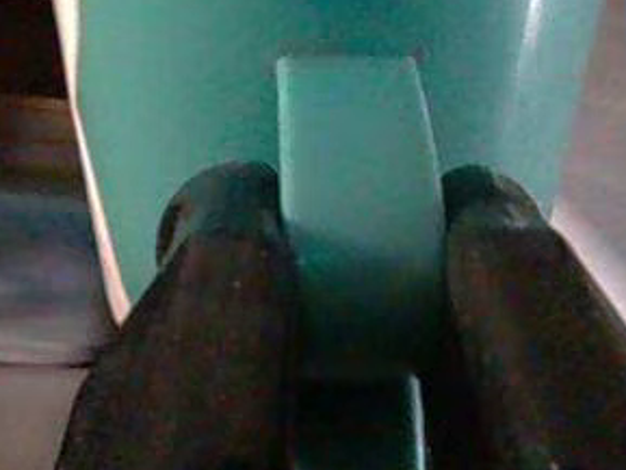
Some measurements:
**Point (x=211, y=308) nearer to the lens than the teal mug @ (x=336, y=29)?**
yes

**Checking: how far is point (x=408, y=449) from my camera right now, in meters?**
0.085 m

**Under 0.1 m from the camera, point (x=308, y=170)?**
yes

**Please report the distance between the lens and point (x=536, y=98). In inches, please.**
4.4 in

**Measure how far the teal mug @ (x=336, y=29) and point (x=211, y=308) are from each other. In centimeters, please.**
3.6 cm

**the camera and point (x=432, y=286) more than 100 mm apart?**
no

